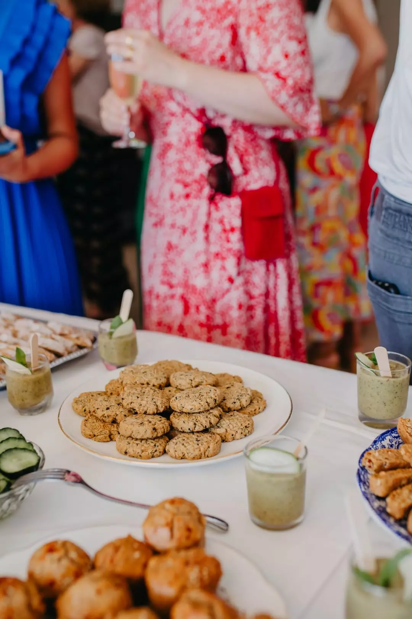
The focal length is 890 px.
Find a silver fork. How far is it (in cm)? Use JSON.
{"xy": [80, 482], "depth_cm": 94.5}
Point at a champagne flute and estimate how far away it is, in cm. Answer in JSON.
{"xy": [127, 95], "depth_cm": 158.3}
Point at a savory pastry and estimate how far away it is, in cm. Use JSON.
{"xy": [179, 576], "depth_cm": 76.1}
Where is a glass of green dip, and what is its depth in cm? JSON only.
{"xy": [276, 482], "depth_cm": 89.0}
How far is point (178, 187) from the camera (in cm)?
163.2
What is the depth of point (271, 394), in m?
1.144
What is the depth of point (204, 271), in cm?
162.8
